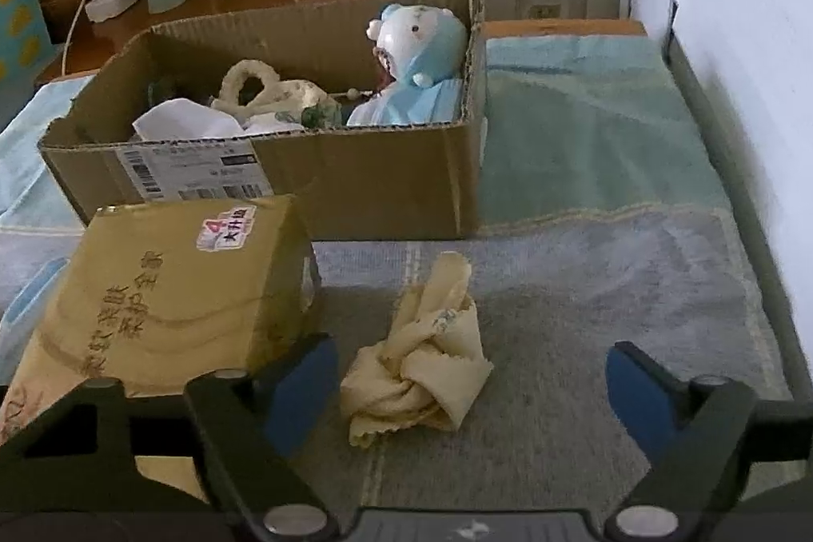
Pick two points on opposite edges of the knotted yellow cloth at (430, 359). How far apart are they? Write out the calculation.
Physical span ≈ 6.4 cm
Opposite edges: (364, 447), (473, 303)
Span in pixels = √((473 - 364)² + (447 - 303)²) = 181 px
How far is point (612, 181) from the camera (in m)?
0.289
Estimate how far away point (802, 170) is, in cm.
22.9
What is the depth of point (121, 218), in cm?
21.2
